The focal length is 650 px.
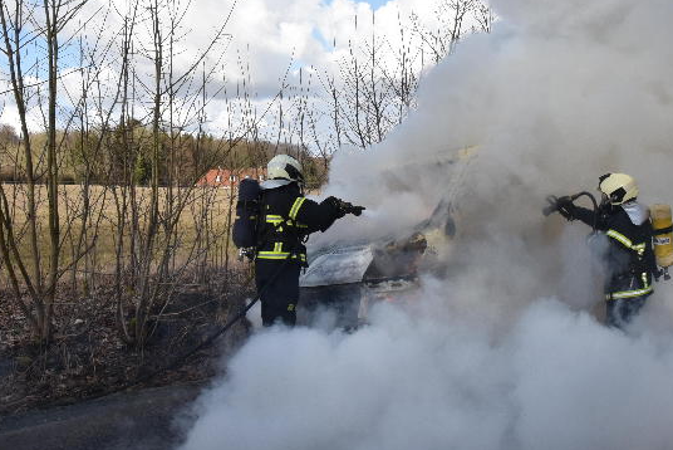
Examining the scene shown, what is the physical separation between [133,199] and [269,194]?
1612 millimetres

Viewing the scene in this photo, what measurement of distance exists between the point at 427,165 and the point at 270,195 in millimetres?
2137

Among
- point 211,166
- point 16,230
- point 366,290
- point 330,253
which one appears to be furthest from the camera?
point 16,230

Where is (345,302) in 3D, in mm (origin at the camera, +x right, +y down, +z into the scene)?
(74, 590, 4965)

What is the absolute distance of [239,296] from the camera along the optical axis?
801 cm

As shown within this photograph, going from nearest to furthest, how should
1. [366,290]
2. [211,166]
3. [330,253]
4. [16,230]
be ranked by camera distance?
[366,290] → [330,253] → [211,166] → [16,230]

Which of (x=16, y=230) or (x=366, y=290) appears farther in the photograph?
(x=16, y=230)

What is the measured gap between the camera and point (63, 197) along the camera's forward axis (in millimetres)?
7029

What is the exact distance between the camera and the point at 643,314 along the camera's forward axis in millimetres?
4955

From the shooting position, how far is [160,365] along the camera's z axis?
6.35m

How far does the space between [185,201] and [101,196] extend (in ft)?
2.91

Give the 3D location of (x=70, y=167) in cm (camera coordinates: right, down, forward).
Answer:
(-263, -57, 660)

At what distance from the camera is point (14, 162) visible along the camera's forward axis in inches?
238

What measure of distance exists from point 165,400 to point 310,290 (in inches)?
57.6

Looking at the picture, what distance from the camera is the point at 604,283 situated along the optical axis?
5077mm

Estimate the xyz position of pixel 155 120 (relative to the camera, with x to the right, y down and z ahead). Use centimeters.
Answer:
(-166, -96, 606)

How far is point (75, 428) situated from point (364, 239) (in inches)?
109

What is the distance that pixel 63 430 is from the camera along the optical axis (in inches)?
185

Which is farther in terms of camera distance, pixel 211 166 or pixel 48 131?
pixel 211 166

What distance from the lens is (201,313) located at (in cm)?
753

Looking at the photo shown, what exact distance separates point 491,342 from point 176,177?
12.1 ft

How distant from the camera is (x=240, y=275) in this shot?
9.16 metres

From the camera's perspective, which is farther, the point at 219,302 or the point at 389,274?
the point at 219,302
